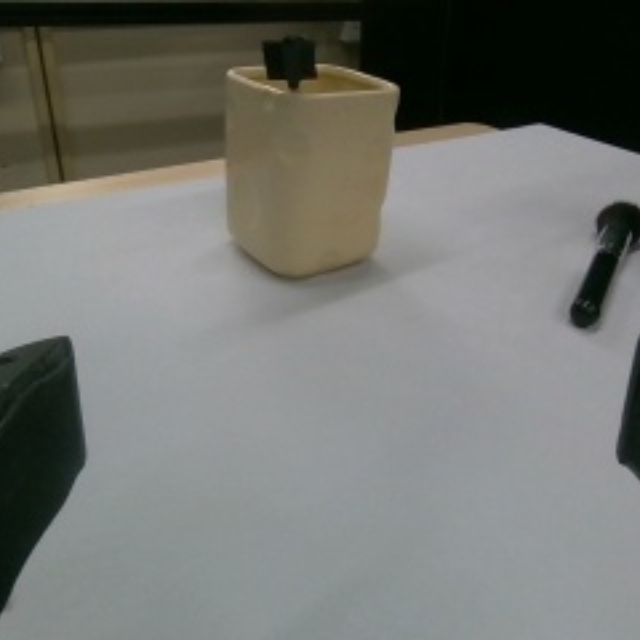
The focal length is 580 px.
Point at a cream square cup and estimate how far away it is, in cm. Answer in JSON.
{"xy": [310, 137], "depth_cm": 29.9}
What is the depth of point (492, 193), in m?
0.499
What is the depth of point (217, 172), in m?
0.572
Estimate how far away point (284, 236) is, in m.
0.331
